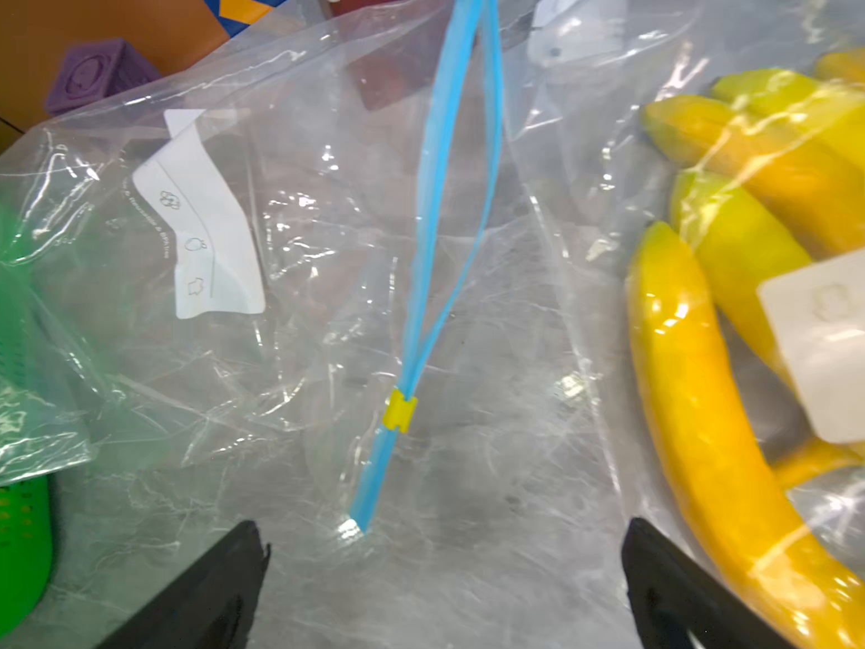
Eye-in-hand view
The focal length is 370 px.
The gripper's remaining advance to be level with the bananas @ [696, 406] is 5.8 centimeters.
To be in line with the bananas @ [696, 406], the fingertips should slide 10.1 centimeters to the right.
